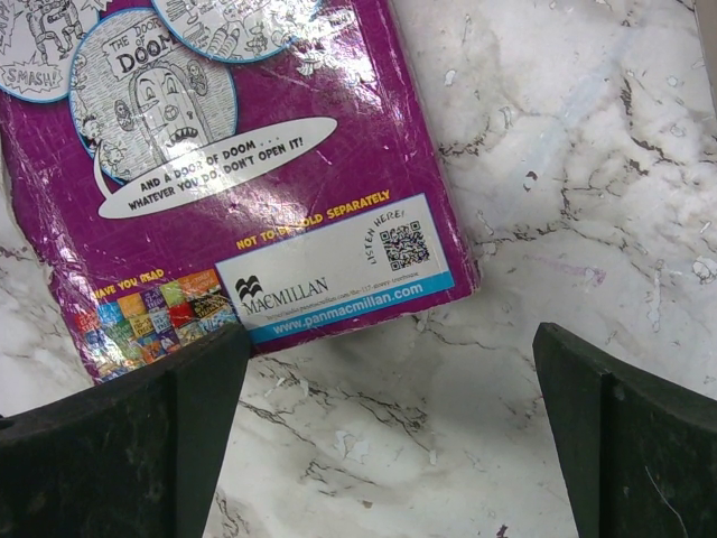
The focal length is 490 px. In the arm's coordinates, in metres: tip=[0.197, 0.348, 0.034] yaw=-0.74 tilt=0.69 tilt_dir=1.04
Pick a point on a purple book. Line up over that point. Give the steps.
Purple book: pixel (230, 196)
Spot straight below the gripper: (400, 312)
Gap right in the image ≈ -0.044 m
Gap up in the image ≈ 0.041 m
Image right, in the arm's axes = (cos(yaw), sin(yaw)) = (cos(-0.74), sin(-0.74)) = (0.738, -0.674)
Image up, in the arm's axes = (-sin(yaw), cos(yaw)) = (0.674, 0.738)
Move = gap right × image right + gap up × image up = -0.044 × (0.738, -0.674) + 0.041 × (0.674, 0.738) = (-0.005, 0.060) m
New position = tip + move = (0.197, 0.348) + (-0.005, 0.060) = (0.192, 0.408) m
Length of the move = √((-0.005)² + 0.060²) = 0.060 m
Lined up already (within 0.02 m)? 0.060 ≥ 0.02, so no
